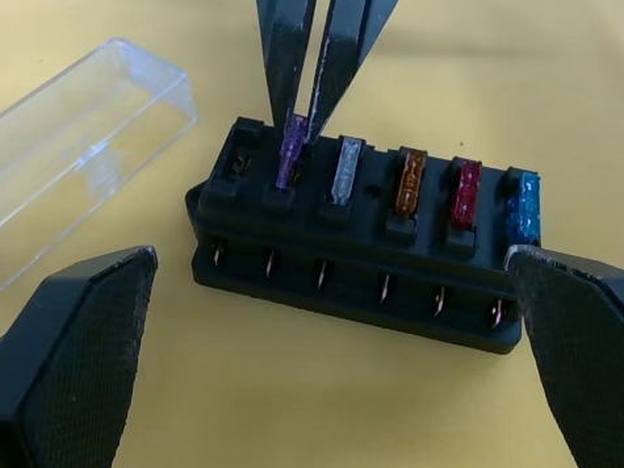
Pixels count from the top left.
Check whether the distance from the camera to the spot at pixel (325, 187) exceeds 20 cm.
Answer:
no
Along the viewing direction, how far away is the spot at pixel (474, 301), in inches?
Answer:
5.7
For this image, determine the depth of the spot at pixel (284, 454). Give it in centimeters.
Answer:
12.4
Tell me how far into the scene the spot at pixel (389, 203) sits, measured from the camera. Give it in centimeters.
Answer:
14.4
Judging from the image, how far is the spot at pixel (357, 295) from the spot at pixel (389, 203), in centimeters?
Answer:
2.8
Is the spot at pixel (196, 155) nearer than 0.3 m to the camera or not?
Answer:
yes
